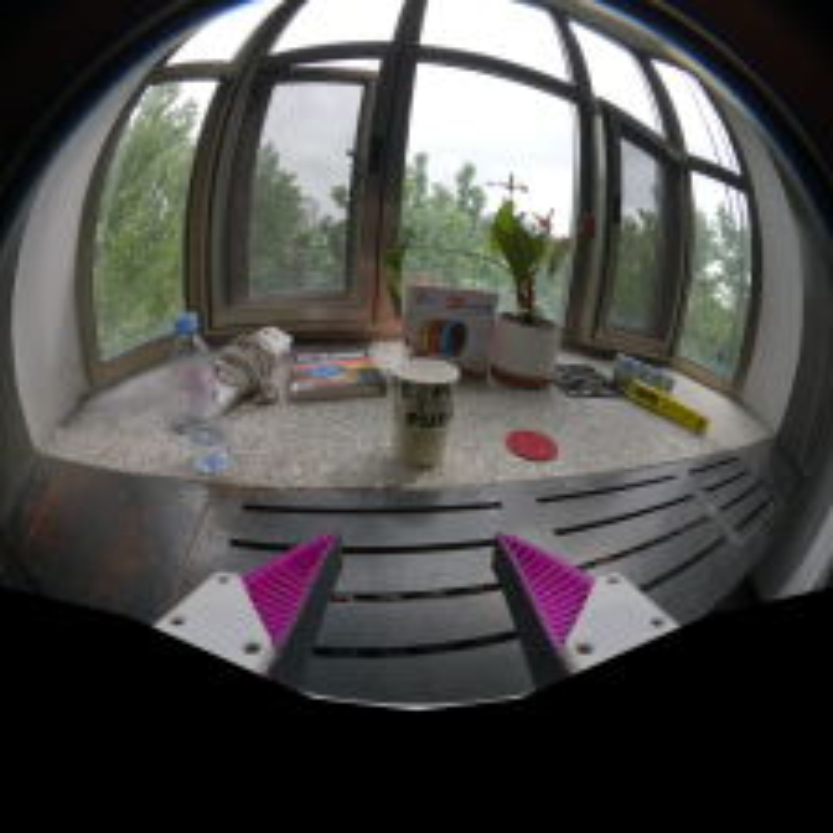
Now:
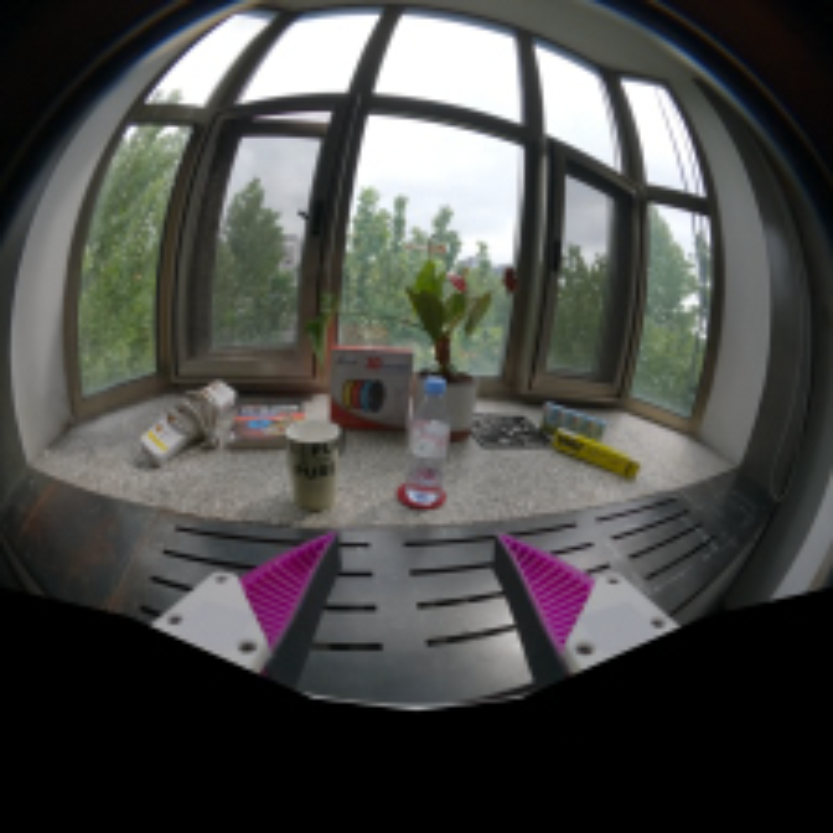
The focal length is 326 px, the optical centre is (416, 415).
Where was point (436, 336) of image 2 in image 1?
[520, 277]
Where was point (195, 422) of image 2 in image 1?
[248, 372]
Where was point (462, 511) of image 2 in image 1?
[578, 461]
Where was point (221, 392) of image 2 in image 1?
[275, 337]
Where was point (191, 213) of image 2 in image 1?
[225, 155]
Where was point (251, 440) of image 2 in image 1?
[319, 390]
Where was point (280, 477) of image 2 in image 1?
[367, 431]
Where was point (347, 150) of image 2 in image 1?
[402, 91]
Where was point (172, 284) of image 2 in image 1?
[205, 229]
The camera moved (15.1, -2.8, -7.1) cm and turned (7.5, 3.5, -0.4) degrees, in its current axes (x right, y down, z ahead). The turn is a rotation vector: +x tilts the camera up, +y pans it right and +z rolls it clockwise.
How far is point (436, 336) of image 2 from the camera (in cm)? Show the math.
Same point in image 1: (520, 277)
Lens distortion: too large to triangulate
Estimated depth ≈ 77.0 cm
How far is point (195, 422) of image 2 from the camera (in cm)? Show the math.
Same point in image 1: (248, 372)
Lens distortion: too large to triangulate
Estimated depth ≈ 62.0 cm
